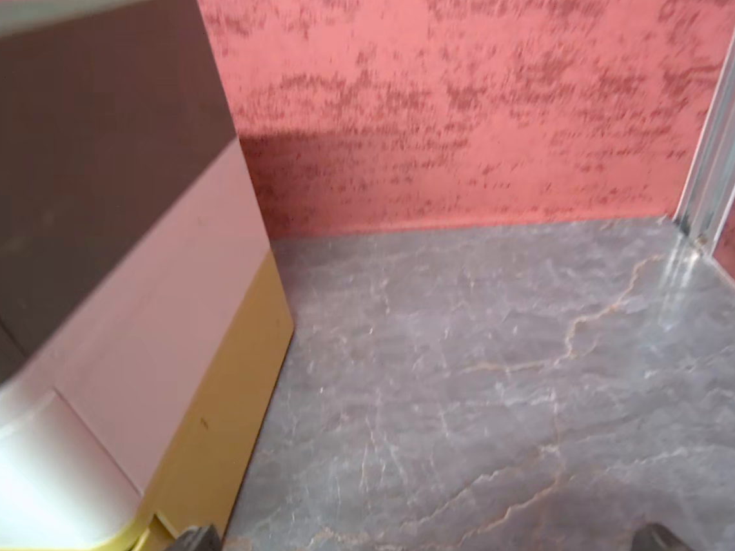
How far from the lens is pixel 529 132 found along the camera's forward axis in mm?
420

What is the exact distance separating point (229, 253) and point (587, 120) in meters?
0.351

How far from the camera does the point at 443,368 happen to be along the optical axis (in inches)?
11.91

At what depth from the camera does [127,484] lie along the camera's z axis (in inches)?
6.60

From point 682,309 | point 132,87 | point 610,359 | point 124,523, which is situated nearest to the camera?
point 124,523

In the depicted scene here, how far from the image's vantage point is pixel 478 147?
1.424 feet

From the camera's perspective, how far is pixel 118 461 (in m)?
0.164

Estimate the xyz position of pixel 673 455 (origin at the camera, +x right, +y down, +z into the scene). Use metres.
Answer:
(0.176, 0.096, 0.225)

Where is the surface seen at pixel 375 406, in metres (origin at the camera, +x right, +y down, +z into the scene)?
(0.007, 0.082, 0.286)

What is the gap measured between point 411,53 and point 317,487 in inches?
13.31

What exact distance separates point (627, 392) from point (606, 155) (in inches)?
10.07

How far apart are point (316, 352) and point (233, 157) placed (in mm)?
140

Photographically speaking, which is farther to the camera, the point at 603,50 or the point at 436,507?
the point at 603,50

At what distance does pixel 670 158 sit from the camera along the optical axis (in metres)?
0.417

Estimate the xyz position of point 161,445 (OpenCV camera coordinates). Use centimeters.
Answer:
(-8.4, 6.7, 18.8)

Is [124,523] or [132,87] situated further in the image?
[132,87]

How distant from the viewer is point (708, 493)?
0.206 meters

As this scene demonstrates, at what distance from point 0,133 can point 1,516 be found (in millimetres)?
113

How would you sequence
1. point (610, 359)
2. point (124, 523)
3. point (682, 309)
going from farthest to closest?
point (682, 309) → point (610, 359) → point (124, 523)

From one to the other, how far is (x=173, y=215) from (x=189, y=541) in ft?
0.485

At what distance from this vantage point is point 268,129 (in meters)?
0.447

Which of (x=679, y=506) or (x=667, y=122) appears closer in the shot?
(x=679, y=506)

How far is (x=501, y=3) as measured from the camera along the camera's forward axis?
1.208 feet
